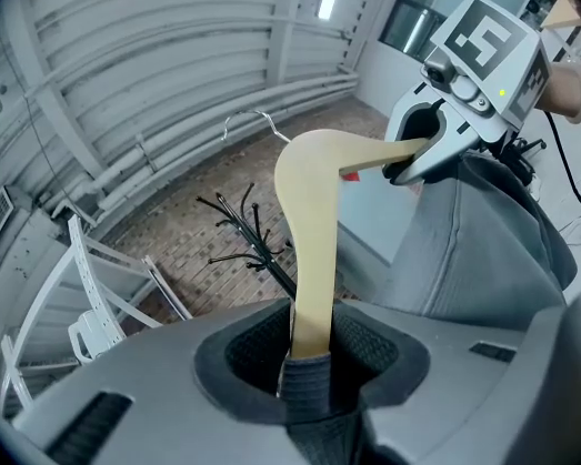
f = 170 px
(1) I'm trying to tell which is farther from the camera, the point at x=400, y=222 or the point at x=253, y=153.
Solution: the point at x=253, y=153
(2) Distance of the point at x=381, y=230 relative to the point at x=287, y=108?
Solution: 1868 millimetres
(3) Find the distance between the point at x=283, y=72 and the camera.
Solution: 1425 millimetres
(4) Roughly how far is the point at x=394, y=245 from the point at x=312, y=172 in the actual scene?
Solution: 681 millimetres
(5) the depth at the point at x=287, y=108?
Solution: 1701 millimetres
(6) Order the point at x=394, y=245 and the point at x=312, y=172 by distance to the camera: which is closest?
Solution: the point at x=312, y=172
